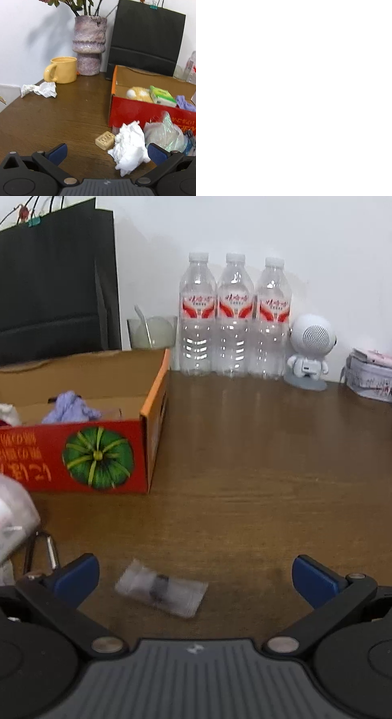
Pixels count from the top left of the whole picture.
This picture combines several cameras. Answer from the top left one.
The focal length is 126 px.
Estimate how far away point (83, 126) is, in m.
0.247
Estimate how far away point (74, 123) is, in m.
0.252
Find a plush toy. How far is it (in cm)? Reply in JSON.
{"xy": [137, 93], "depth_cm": 26.9}
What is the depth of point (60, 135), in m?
0.218
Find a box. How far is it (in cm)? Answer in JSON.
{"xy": [133, 109], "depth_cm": 21.6}
